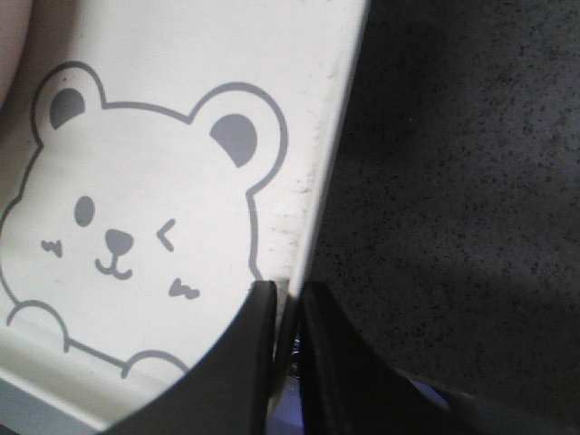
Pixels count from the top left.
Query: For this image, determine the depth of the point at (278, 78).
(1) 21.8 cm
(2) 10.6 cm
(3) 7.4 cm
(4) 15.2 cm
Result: (4)
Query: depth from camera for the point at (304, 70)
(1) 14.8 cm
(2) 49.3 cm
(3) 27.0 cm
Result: (1)
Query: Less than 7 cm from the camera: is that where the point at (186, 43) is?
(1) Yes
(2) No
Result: (2)
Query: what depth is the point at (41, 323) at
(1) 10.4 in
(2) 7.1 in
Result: (2)
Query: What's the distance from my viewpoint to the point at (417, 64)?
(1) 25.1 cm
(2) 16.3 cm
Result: (1)
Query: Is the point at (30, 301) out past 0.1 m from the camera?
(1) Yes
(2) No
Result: (1)
